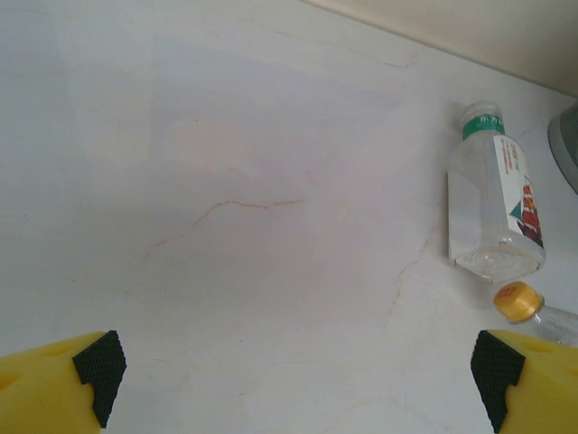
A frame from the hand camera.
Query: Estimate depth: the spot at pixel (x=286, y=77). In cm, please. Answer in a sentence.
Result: Measured from the camera, the spot at pixel (x=286, y=77) is 35.2cm away.
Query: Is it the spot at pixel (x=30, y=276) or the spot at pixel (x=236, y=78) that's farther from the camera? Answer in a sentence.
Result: Of the spot at pixel (x=30, y=276) and the spot at pixel (x=236, y=78), the one farther from the camera is the spot at pixel (x=236, y=78).
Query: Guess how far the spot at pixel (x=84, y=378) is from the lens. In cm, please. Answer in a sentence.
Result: By my estimate, the spot at pixel (x=84, y=378) is 7.9cm from the camera.
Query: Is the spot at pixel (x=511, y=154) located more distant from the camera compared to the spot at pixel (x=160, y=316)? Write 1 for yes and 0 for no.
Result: 1
